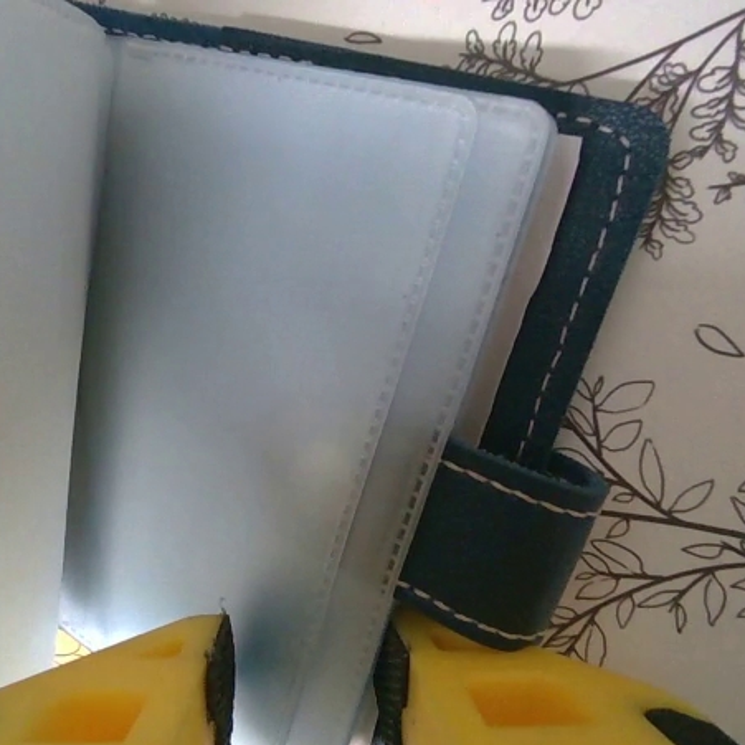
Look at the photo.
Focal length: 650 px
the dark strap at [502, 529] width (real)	1.8 cm
